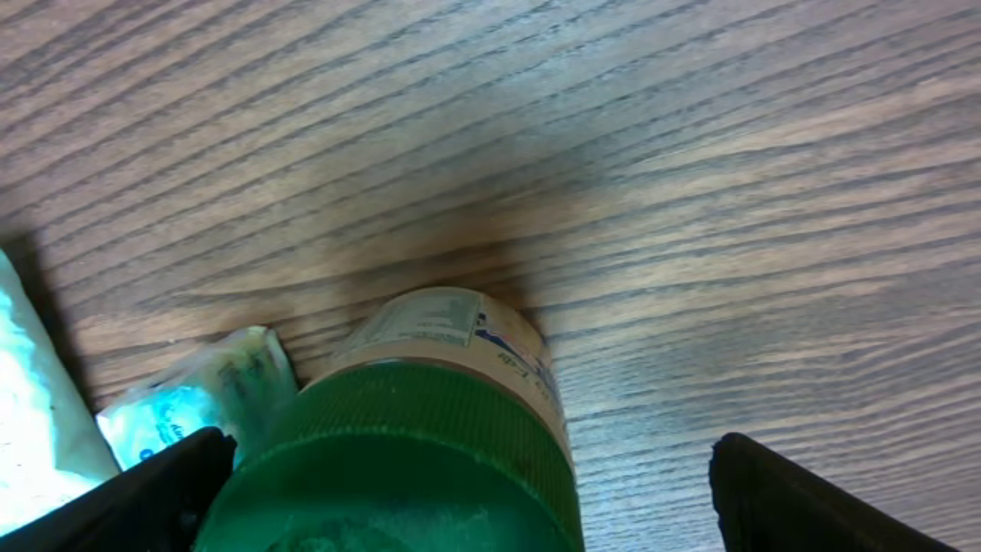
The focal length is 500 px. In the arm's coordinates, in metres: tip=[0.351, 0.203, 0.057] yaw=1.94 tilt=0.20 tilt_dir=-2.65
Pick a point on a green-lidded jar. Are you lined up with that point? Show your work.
Green-lidded jar: at (414, 459)
Spot straight below the gripper: (485, 455)
Gap right in the picture ~ -0.009 m
Gap up in the picture ~ 0.014 m
Picture right, in the arm's axes = (cos(yaw), sin(yaw)) = (cos(1.94), sin(1.94)) = (-0.361, 0.933)
Picture up, in the arm's axes = (-sin(yaw), cos(yaw)) = (-0.933, -0.361)
Move = gap right * picture right + gap up * picture up = -0.009 * (-0.361, 0.933) + 0.014 * (-0.933, -0.361) = (-0.010, -0.013) m
New position = tip + move = (0.351, 0.203) + (-0.010, -0.013) = (0.341, 0.190) m
Length of the move = sqrt((-0.010)**2 + (-0.013)**2) = 0.016 m
Lined up (within 0.02 m)? 0.016 < 0.02, so yes
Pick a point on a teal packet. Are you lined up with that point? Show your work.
Teal packet: at (226, 388)
Spot straight below the gripper: (485, 455)
Gap right in the picture ~ -0.067 m
Gap up in the picture ~ -0.001 m
Picture right, in the arm's axes = (cos(yaw), sin(yaw)) = (cos(1.94), sin(1.94)) = (-0.361, 0.933)
Picture up, in the arm's axes = (-sin(yaw), cos(yaw)) = (-0.933, -0.361)
Move = gap right * picture right + gap up * picture up = -0.067 * (-0.361, 0.933) + (-0.001) * (-0.933, -0.361) = (0.025, -0.062) m
New position = tip + move = (0.351, 0.203) + (0.025, -0.062) = (0.376, 0.141) m
Length of the move = sqrt(0.025**2 + (-0.062)**2) = 0.067 m
Lined up (within 0.02 m)? 0.067 >= 0.02, so no
